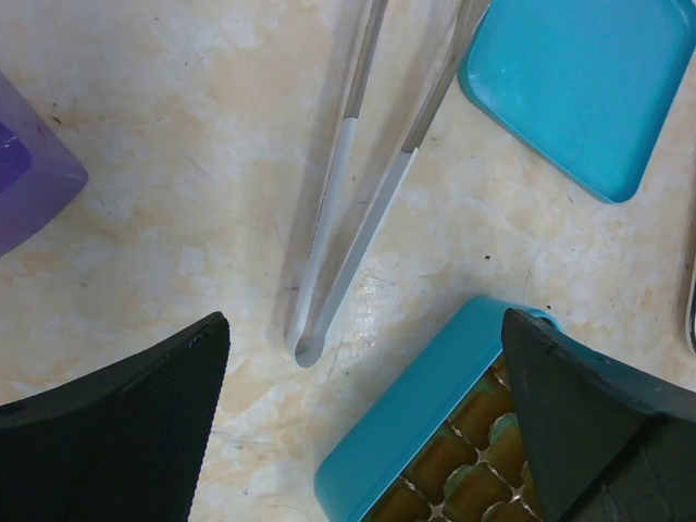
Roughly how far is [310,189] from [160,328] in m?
0.116

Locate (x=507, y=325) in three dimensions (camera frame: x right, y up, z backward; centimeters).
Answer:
(4.9, -2.0, -14.3)

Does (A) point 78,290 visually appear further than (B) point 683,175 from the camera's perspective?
No

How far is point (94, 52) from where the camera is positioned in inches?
9.44

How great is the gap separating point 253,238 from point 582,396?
0.701ft

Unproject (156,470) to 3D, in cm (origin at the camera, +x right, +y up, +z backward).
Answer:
(-4.0, -4.3, -9.8)

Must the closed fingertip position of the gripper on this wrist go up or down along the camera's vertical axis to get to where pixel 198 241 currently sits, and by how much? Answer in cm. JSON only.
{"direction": "up", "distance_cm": 3.0}

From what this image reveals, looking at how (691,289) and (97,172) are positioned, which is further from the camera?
(691,289)

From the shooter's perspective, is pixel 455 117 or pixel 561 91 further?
pixel 561 91

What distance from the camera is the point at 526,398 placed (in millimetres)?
124

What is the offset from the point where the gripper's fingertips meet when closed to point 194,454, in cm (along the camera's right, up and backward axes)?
(-4.5, -3.0, 2.9)

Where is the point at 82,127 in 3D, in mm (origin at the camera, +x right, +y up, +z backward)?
(-134, 67, -241)

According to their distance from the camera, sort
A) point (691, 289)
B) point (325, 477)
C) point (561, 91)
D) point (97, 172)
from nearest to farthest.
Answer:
1. point (97, 172)
2. point (325, 477)
3. point (561, 91)
4. point (691, 289)

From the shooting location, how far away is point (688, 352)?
42.6cm

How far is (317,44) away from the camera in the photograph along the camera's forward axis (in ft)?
0.916

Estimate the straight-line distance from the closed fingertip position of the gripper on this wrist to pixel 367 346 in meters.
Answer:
0.163

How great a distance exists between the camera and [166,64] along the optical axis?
252 millimetres

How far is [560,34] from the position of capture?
13.34 inches

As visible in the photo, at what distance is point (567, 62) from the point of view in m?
0.344

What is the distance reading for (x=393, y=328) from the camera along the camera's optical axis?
1.028ft

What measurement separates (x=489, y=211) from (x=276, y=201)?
15.3 centimetres

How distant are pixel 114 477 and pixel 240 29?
0.809 feet

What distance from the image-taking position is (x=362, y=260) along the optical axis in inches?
11.87

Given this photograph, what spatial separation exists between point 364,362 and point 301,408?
0.049 m

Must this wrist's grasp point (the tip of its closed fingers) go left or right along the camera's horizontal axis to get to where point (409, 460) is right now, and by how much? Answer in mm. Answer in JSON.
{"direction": "right", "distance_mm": 28}

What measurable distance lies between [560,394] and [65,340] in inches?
9.50

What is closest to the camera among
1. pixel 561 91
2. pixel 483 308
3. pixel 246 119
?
pixel 246 119
